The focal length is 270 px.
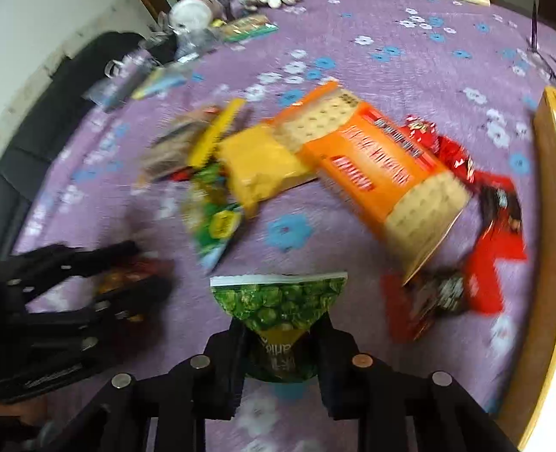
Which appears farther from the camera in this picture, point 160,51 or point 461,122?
point 160,51

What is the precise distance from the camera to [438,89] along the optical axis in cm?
18.3

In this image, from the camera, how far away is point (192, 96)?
0.914ft

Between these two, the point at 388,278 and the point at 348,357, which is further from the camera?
the point at 388,278

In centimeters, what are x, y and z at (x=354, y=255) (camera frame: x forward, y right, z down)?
(14.5, 4.3, 1.6)

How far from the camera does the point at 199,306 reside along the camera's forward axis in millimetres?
158

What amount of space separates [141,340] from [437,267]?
198 millimetres

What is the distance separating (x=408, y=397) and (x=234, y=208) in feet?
0.415

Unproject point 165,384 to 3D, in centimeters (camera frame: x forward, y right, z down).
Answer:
(6.5, -3.4, 4.7)

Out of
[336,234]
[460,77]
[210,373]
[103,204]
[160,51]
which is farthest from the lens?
[160,51]

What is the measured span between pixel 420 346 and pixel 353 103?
14.6 centimetres

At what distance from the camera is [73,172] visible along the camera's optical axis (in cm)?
31.2

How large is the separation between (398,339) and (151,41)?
530 millimetres

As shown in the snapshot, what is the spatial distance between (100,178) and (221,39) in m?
0.270

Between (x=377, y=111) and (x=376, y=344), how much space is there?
13.4cm

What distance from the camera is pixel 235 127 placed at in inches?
8.77

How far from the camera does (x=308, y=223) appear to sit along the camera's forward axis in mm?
163

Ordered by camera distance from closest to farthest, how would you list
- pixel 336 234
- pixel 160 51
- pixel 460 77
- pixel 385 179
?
1. pixel 385 179
2. pixel 336 234
3. pixel 460 77
4. pixel 160 51

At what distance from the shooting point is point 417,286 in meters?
0.119

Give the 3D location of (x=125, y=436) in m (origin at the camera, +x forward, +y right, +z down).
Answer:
(0.041, -0.038, 0.051)

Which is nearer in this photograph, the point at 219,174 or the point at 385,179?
the point at 385,179

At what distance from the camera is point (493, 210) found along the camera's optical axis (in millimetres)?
114

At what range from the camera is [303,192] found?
0.174 meters
